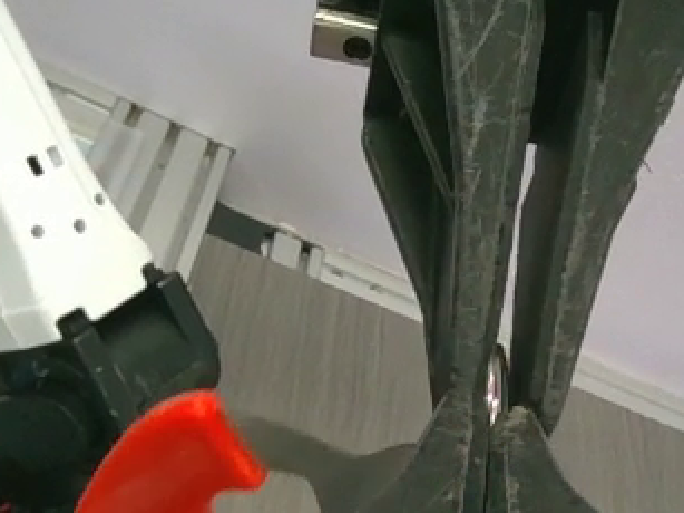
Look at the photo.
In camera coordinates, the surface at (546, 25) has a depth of 6.3 inches.
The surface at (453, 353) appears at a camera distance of 6.2 inches.
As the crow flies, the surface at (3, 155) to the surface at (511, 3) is 11.9 inches.
